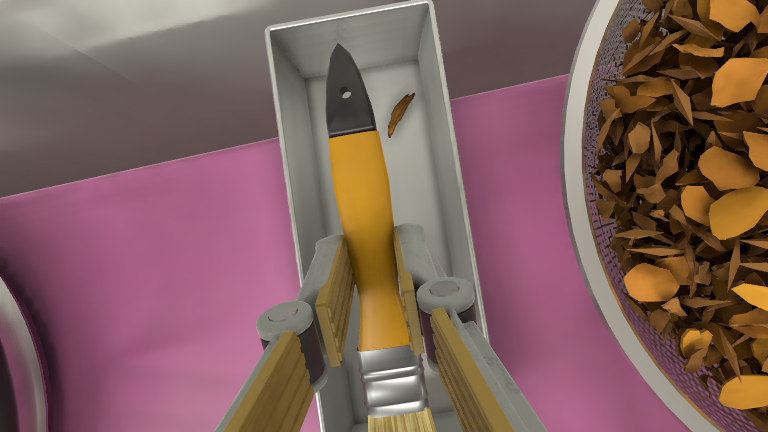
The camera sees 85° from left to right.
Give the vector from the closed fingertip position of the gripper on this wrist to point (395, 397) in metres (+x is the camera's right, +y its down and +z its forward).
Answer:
(0.009, 0.054, 0.008)

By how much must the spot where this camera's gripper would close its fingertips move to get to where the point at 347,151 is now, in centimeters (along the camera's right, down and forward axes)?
(-1.1, -5.0, 0.6)

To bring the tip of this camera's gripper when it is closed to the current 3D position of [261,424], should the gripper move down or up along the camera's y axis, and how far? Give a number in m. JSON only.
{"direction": "down", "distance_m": 0.024}

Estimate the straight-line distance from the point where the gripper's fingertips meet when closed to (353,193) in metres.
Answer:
0.034

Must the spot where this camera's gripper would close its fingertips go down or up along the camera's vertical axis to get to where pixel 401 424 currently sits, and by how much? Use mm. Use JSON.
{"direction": "down", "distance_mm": 66}

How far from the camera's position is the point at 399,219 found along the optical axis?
0.967ft

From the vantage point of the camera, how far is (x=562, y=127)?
0.202 metres

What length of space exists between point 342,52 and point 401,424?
161 mm

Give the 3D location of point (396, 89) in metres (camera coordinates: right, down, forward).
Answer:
(0.009, -0.090, 0.300)

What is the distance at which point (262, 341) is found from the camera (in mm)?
123

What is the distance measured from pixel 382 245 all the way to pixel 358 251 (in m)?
0.011

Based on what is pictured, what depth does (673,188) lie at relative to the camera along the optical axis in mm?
207

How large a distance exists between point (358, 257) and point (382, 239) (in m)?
0.013

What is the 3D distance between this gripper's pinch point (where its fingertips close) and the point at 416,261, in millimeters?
31

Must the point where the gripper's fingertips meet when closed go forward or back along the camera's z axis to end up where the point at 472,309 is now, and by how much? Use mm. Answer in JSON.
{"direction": "back", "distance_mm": 50}

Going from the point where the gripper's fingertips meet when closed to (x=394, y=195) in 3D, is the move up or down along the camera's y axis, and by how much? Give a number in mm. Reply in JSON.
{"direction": "up", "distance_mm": 38}

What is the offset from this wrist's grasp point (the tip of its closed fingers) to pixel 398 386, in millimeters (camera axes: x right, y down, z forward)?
(11, 49, 8)

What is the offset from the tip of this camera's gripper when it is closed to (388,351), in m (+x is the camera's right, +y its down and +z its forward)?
(0.006, 0.034, 0.008)

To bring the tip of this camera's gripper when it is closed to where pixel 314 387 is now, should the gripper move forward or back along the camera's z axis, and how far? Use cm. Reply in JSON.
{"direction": "back", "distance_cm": 4.3}

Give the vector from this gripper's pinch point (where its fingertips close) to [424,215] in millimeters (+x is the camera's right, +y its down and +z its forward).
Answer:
(33, -23, 123)
